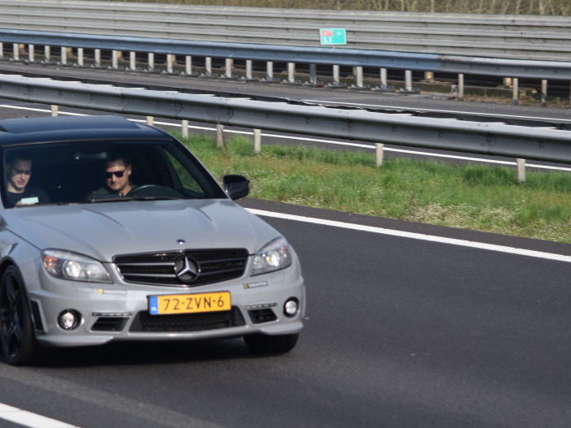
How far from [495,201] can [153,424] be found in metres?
17.2

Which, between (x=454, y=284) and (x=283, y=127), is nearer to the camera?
(x=454, y=284)

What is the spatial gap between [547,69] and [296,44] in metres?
13.8

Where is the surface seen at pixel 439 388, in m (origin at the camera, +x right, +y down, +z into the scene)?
(0.88, 1.00, 16.10)

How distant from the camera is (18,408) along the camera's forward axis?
15.0 m

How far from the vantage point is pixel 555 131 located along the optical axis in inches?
1245

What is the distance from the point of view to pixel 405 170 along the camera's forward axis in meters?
37.1

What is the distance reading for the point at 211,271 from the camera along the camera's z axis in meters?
16.7

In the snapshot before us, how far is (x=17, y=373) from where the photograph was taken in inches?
659

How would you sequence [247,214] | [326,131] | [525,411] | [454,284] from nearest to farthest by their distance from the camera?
[525,411] → [247,214] → [454,284] → [326,131]

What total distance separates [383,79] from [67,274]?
5030 centimetres

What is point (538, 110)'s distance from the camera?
5789 cm

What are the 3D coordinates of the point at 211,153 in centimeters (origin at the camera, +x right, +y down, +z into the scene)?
(-105, -86, 3969)

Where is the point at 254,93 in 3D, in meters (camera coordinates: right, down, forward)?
(-0.67, -2.61, 60.86)

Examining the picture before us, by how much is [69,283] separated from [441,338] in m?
3.63

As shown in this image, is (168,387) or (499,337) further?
(499,337)

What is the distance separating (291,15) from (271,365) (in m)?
55.9

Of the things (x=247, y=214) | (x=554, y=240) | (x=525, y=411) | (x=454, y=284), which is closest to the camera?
(x=525, y=411)

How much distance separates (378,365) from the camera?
17.3 m

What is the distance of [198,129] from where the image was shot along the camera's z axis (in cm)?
4879

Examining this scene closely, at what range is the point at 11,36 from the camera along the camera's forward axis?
7853 cm

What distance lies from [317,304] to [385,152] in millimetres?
24016

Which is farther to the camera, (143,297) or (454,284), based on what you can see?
(454,284)
